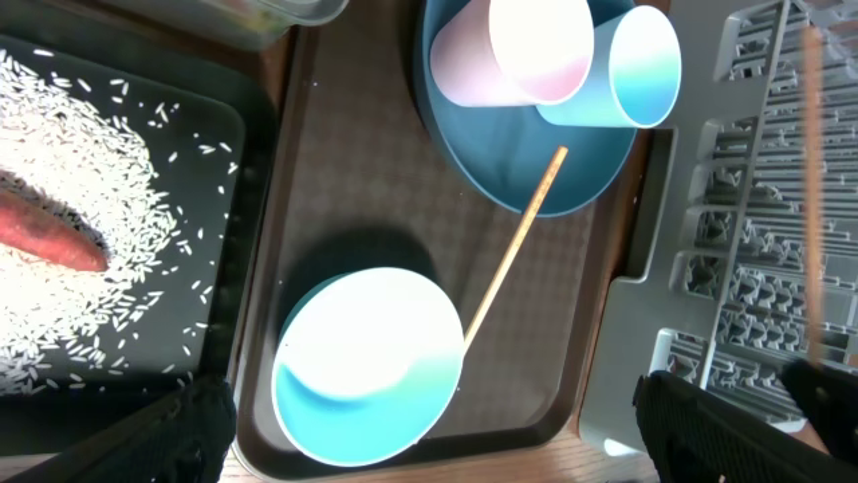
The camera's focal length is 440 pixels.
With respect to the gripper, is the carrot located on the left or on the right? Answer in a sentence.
Relative to my fingers, the carrot is on my left.
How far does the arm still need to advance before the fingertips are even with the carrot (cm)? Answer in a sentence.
The remaining forward travel before the fingers are even with the carrot is 10.1 cm.
